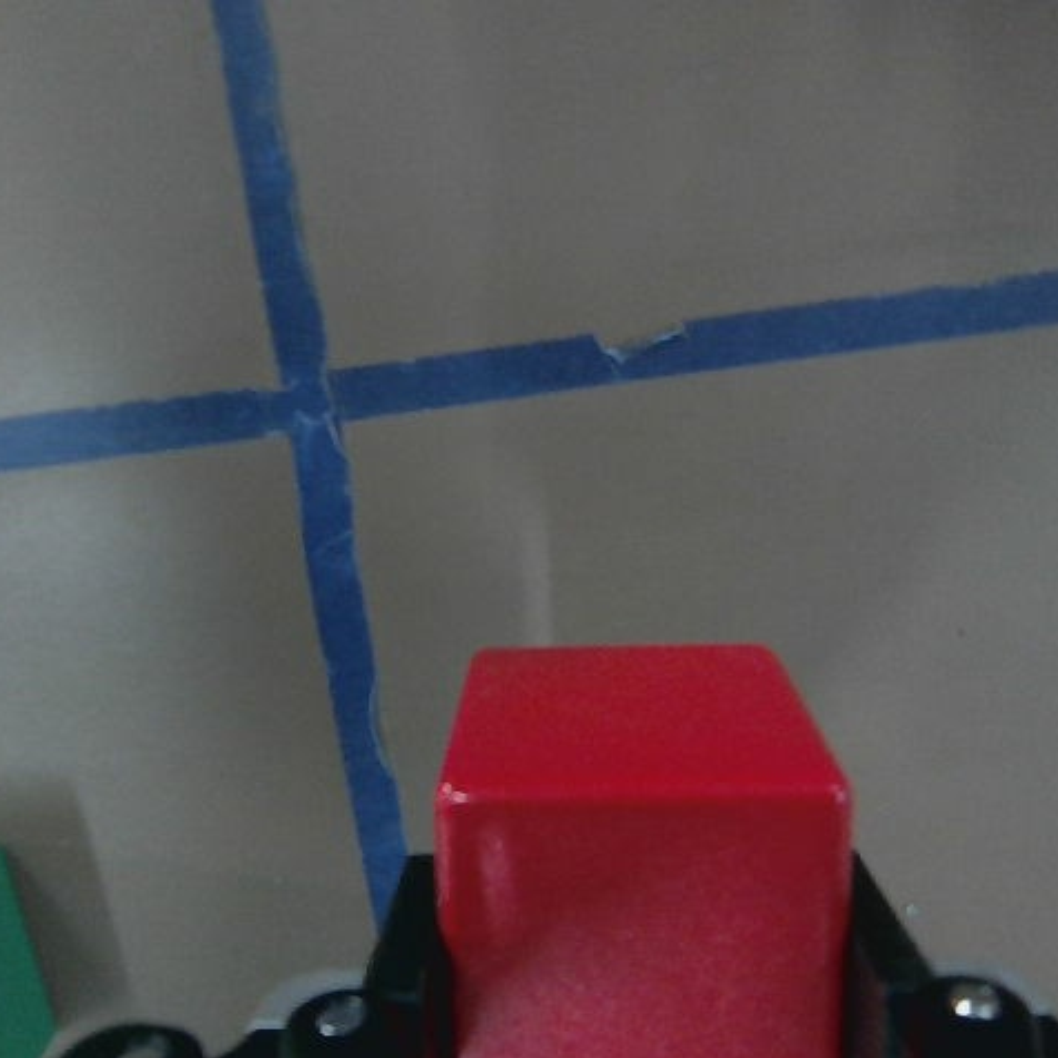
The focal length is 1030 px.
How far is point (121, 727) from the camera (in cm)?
21.0
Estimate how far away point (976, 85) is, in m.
0.18
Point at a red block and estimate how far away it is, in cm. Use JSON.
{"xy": [645, 801], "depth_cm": 12.4}
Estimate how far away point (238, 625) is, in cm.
20.4
